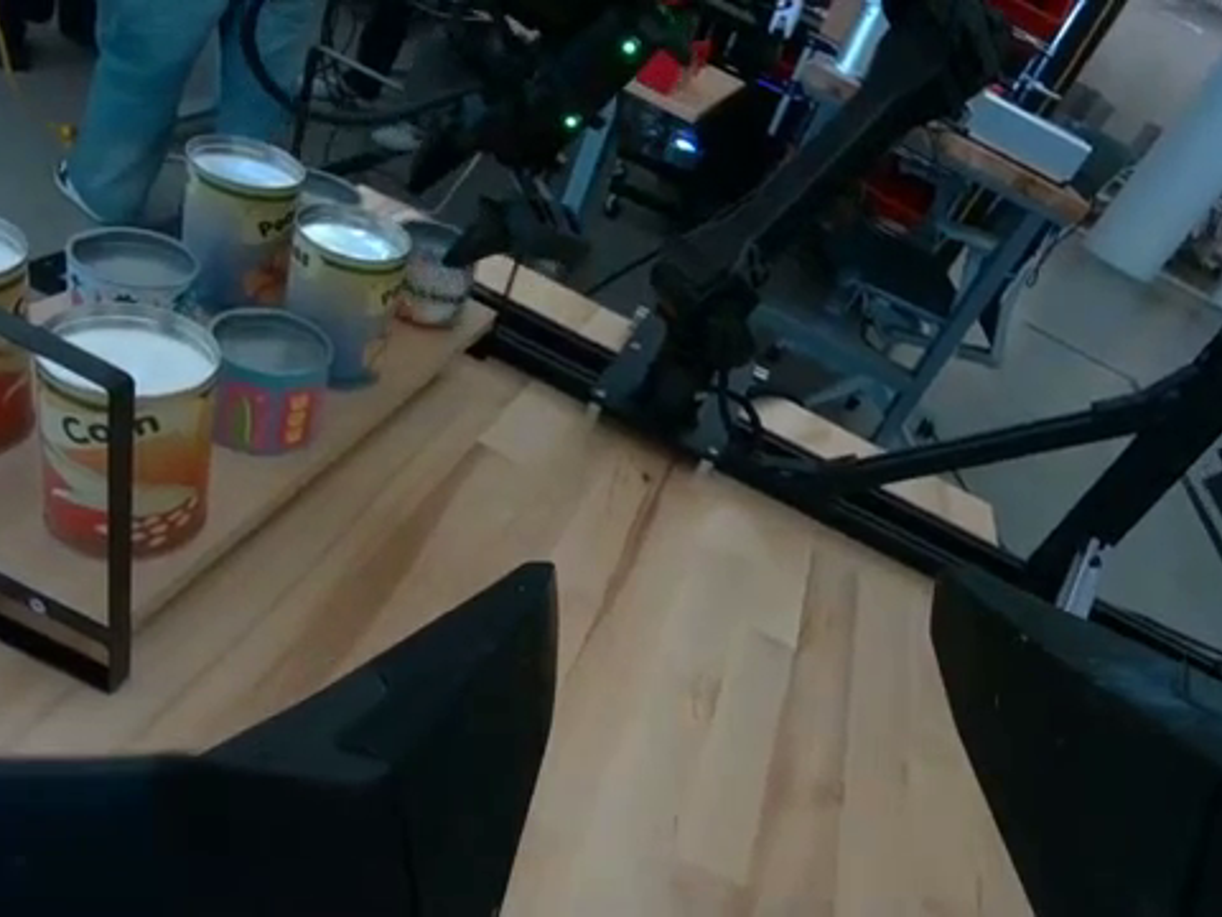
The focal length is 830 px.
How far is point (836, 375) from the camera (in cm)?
285.2
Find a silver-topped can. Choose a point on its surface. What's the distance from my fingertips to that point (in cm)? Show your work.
Where the fingertips would meet: at (759, 610), depth ~ 11.0 cm
Silver-topped can: at (352, 245), depth ~ 49.1 cm
Ahead = object depth - fingertip depth = 49.1 - 11.0 = 38.1 cm
Right of the fingertips ~ -20.7 cm
Down from the fingertips ~ -15.1 cm
Straight-line distance = sqrt(ahead**2 + right**2 + down**2) = sqrt(38.1**2 + (-20.7)**2 + (-15.1)**2) = 45.9 cm
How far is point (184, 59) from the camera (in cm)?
192.3
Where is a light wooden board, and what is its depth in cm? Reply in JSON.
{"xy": [759, 788], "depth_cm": 48.9}
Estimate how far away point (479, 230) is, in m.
0.537
